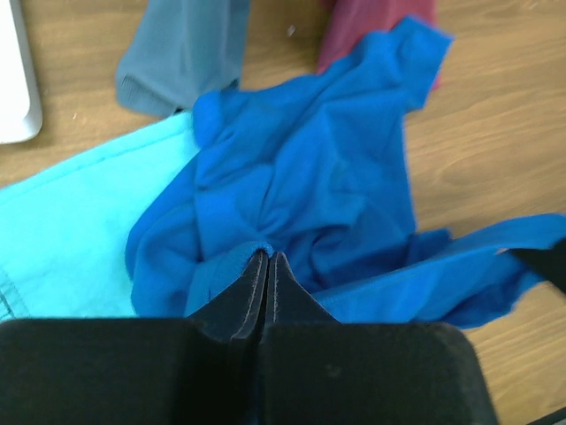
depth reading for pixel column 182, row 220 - 21.0 cm
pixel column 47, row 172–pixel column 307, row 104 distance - 18.8 cm
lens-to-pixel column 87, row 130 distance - 25.3 cm
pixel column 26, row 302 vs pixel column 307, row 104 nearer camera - pixel column 26, row 302
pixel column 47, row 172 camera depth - 22.5 cm
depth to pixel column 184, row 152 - 23.7 cm
